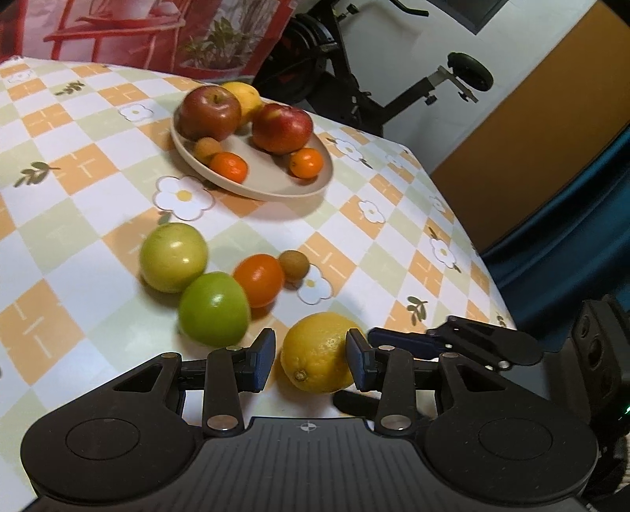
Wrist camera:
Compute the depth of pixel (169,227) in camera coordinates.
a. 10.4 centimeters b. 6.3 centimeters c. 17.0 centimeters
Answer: c
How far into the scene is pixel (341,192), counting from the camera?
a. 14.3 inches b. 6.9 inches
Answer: a
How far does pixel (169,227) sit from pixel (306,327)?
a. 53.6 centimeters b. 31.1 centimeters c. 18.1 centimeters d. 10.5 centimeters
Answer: d
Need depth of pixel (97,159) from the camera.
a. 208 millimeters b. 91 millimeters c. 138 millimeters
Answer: a
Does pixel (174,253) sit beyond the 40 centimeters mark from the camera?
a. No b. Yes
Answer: a
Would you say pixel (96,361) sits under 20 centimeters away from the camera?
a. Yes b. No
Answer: a
